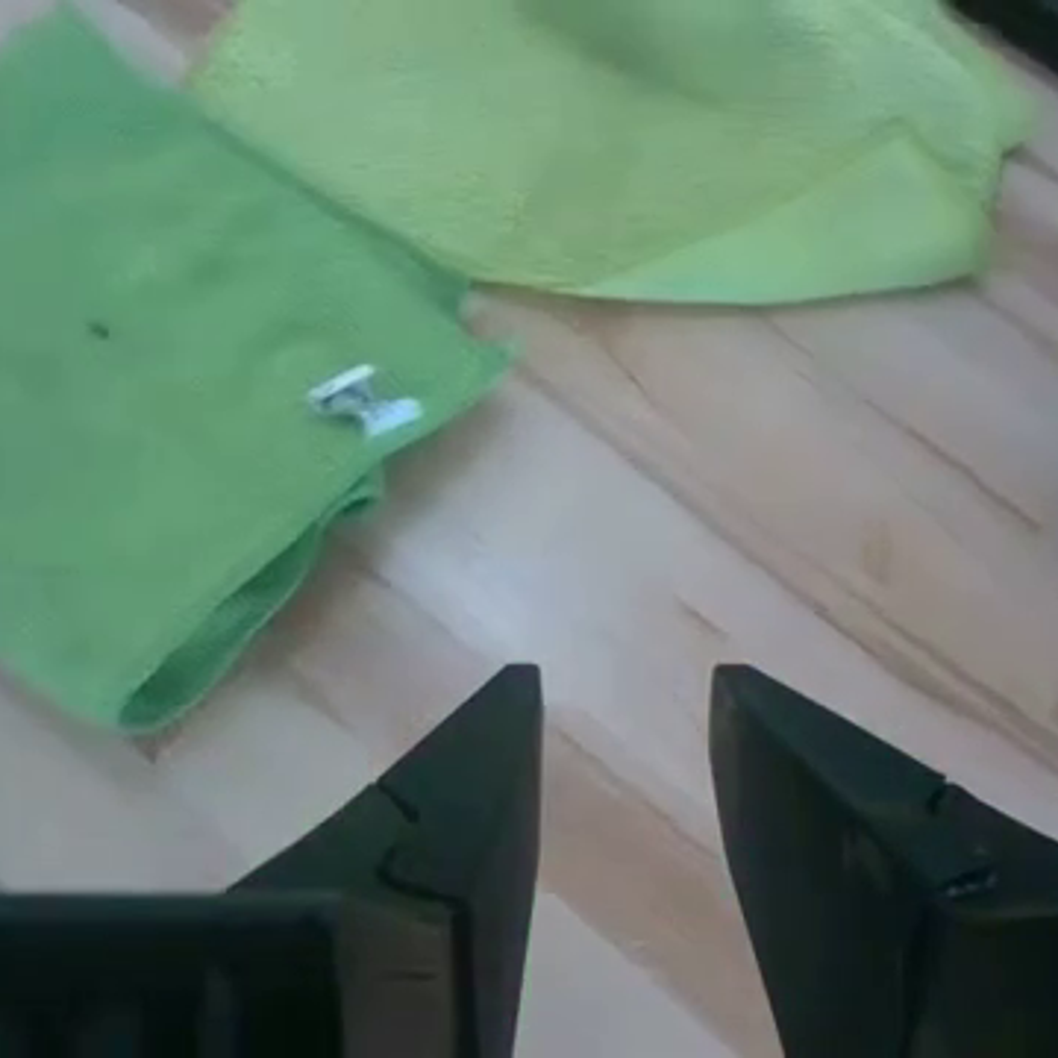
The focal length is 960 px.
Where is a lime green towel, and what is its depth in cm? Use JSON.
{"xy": [730, 151], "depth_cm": 33.9}
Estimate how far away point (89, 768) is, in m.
0.25
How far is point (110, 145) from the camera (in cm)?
32.0
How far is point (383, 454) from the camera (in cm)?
28.5
